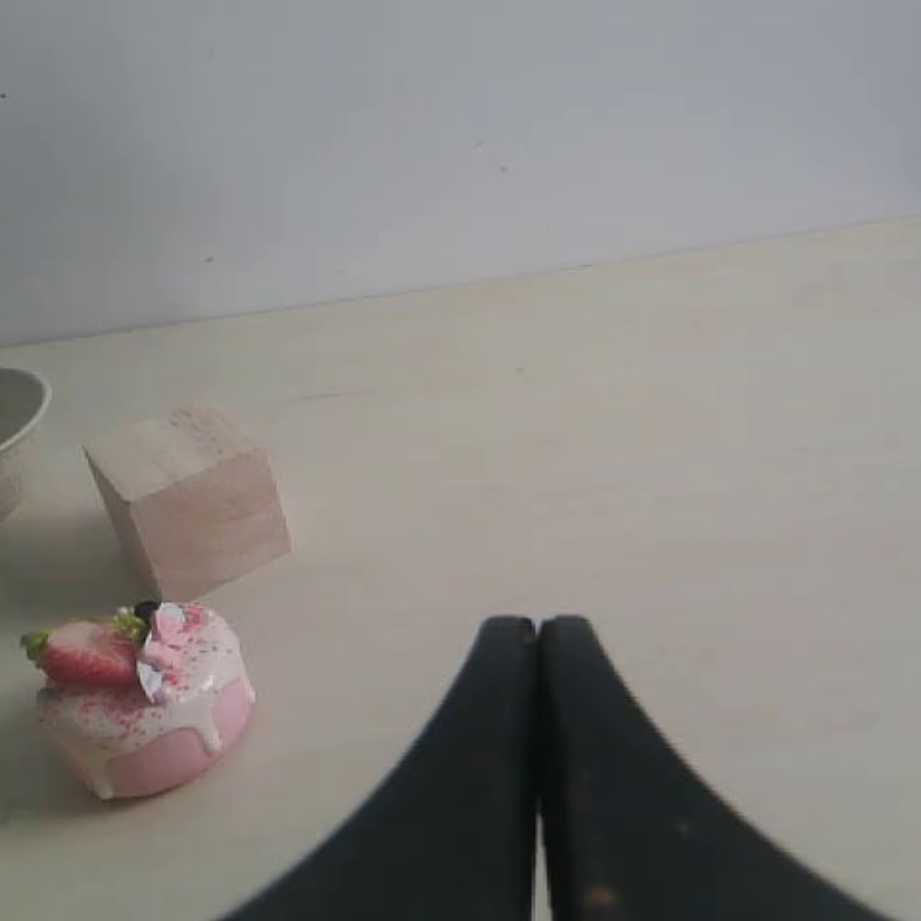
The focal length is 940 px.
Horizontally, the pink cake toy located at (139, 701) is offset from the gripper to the left.
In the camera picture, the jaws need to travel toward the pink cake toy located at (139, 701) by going down.
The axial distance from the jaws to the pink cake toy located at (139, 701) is 16.1 centimeters.
